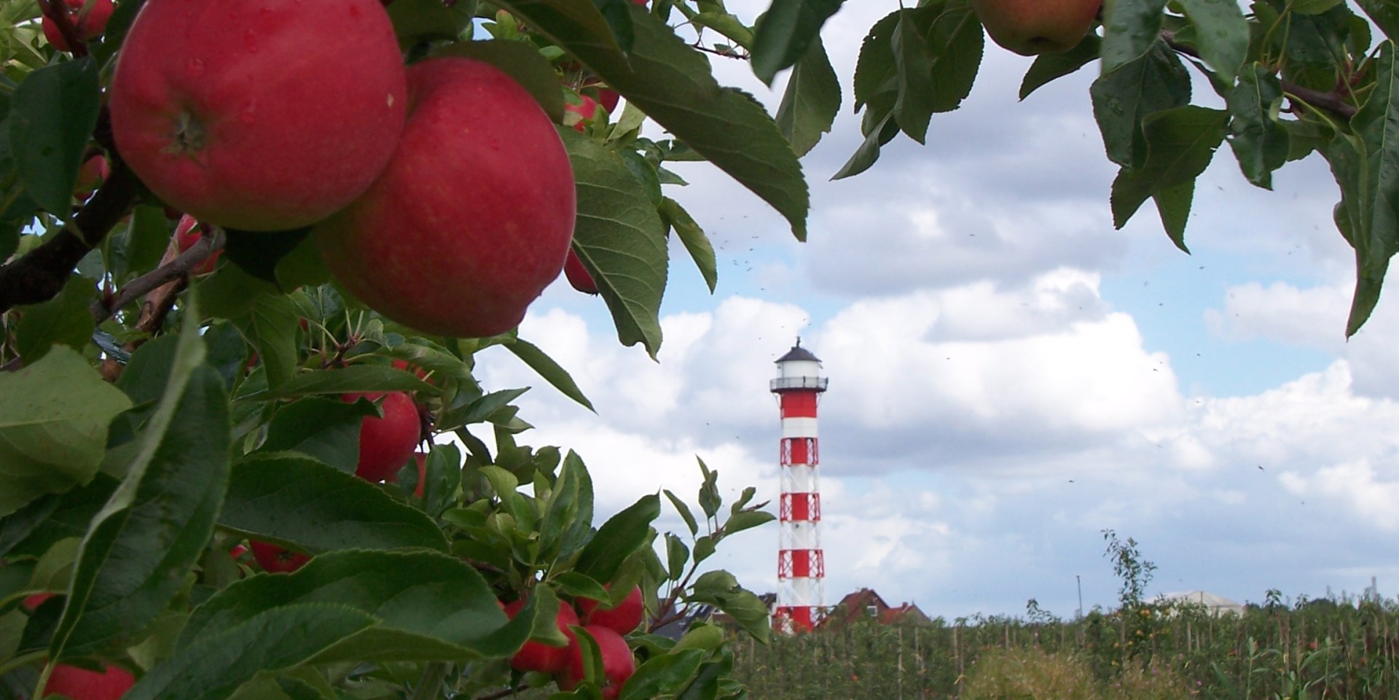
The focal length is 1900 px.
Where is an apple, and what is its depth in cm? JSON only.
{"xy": [460, 208], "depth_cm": 50.1}
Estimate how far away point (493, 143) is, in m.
0.507
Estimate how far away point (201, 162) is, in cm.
47.3
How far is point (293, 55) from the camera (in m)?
0.479
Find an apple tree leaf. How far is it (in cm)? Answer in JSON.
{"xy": [153, 511], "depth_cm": 47.5}
